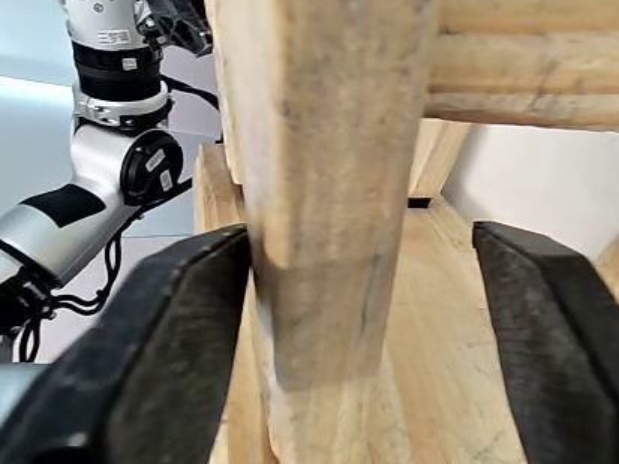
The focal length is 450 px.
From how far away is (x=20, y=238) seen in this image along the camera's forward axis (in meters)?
0.354

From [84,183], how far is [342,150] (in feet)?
1.250

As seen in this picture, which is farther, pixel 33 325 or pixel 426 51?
pixel 33 325

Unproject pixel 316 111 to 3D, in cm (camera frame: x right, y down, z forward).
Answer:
(0.1, -1.6, 6.2)

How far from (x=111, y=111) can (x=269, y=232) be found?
349 mm

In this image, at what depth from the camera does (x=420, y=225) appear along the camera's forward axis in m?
0.247

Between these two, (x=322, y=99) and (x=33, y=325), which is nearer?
(x=322, y=99)

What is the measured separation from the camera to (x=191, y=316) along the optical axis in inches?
2.94

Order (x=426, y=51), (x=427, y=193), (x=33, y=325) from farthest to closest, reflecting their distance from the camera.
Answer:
(x=33, y=325) → (x=427, y=193) → (x=426, y=51)

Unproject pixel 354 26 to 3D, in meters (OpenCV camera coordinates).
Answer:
(0.006, -0.026, 0.056)

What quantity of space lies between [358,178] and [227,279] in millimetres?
35

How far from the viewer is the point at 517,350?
0.078m

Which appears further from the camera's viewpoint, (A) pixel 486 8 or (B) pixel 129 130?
(B) pixel 129 130

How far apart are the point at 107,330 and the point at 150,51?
0.345 metres

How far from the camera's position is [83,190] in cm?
39.3

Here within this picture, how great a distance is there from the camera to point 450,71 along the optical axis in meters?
0.073

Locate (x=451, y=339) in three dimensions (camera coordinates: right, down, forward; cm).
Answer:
(5.5, 4.1, 17.0)

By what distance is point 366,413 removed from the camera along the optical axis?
4.08 inches

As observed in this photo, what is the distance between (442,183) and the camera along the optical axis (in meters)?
0.261

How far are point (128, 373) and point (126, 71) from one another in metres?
0.353

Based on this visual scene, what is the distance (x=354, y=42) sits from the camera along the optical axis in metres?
0.057

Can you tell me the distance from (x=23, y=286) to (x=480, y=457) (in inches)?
13.25

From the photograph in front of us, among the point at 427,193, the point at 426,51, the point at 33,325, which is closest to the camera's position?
the point at 426,51
